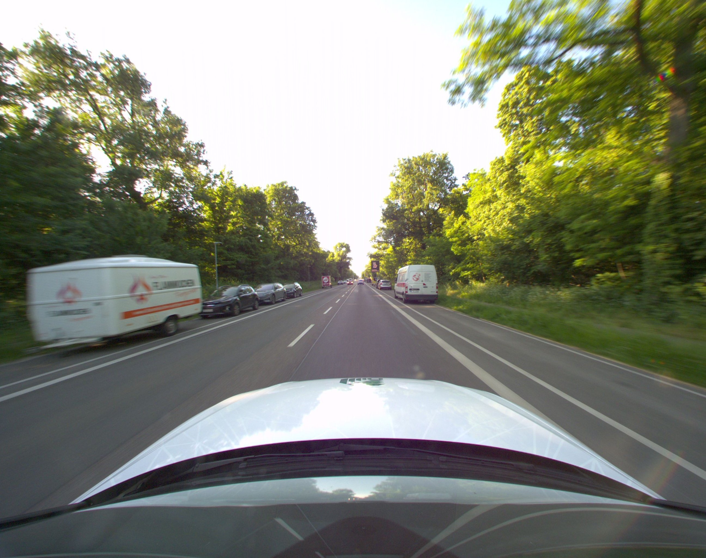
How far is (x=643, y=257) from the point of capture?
9.51m

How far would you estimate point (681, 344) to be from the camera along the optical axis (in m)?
4.37

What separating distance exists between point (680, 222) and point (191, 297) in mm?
17254

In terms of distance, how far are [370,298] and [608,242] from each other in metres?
14.2

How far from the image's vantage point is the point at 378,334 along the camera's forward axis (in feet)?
24.3

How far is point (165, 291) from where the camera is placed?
26.6ft

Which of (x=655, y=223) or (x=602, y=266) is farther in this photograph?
(x=602, y=266)

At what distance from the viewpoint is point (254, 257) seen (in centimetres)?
3823

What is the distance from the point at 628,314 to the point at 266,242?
3889 centimetres

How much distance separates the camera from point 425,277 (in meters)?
16.3

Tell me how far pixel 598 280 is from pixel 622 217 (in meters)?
3.33

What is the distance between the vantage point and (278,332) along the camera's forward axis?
7.93m

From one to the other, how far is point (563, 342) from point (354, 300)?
1436 centimetres

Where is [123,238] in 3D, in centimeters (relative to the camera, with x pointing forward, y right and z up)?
(1481, -1314, 215)

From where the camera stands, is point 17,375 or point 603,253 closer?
point 17,375

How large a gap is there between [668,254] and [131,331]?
1667 centimetres

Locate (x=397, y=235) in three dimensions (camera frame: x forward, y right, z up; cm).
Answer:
(4921, 744, 772)

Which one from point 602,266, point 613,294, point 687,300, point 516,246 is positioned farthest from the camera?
point 516,246

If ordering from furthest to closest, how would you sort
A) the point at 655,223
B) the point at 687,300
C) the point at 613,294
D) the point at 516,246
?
the point at 516,246 → the point at 613,294 → the point at 655,223 → the point at 687,300

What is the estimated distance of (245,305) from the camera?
1408 centimetres

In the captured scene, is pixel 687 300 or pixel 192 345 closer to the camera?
pixel 192 345

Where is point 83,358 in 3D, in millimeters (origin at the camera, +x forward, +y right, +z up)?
(6157, -6405, -1867)

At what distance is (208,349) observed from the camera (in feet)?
20.3
